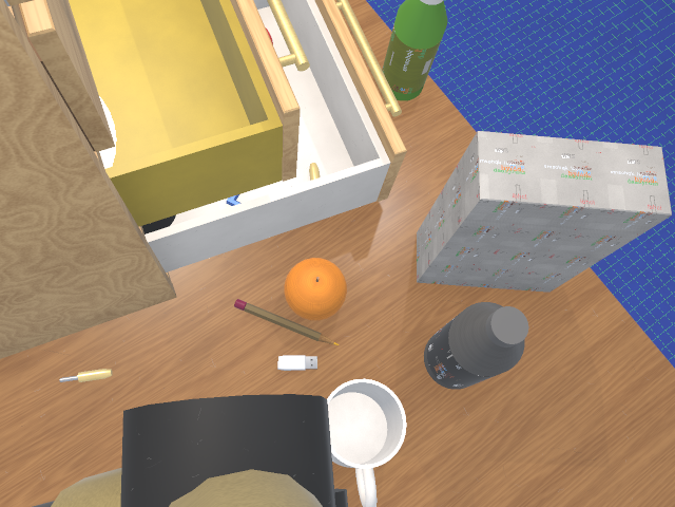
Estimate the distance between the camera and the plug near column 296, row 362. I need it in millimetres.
596

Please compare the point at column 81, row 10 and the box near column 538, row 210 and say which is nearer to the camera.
box near column 538, row 210

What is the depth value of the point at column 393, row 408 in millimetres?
540

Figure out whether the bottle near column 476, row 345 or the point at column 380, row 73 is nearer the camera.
bottle near column 476, row 345

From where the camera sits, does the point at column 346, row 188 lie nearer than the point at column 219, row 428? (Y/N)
N

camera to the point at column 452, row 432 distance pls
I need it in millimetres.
596

